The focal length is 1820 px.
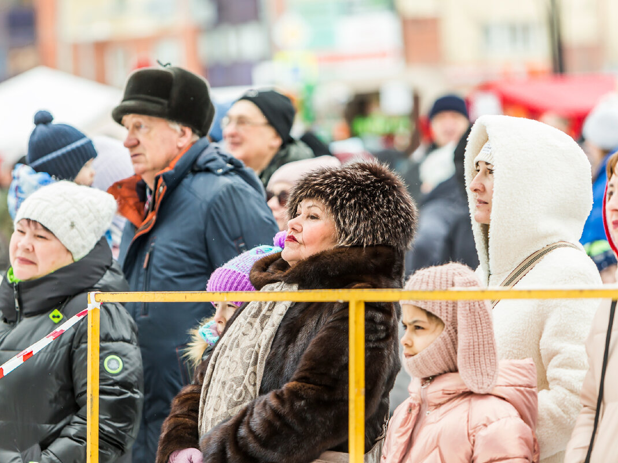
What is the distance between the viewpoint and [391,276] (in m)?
6.00

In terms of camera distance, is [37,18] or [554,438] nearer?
[554,438]

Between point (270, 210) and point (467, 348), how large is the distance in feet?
10.9

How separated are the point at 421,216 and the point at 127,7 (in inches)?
2526

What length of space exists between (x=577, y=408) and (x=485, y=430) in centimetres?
55

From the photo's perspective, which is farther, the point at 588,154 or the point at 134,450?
the point at 588,154

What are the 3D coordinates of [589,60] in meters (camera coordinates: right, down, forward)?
(10.64, -6.50, 69.24)

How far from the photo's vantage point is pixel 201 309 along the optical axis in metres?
8.20

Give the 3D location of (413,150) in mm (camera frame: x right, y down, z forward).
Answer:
(1704, -1323, 29640)

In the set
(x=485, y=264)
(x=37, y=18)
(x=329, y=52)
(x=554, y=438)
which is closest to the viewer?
(x=554, y=438)

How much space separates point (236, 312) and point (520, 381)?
130 centimetres

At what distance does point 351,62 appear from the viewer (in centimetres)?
6444

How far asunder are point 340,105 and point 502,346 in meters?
50.2

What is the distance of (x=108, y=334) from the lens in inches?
271

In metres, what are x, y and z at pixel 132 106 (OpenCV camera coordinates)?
(-0.87, -0.62, 9.03)

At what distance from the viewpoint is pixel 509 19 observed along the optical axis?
6906cm

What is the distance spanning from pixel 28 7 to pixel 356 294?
249ft

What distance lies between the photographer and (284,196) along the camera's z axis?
9.57 meters

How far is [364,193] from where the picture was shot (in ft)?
20.3

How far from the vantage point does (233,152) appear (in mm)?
10852

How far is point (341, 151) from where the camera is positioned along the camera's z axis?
95.4 feet

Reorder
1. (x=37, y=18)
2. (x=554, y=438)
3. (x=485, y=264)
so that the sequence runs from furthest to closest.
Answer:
1. (x=37, y=18)
2. (x=485, y=264)
3. (x=554, y=438)

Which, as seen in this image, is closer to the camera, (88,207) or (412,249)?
(412,249)
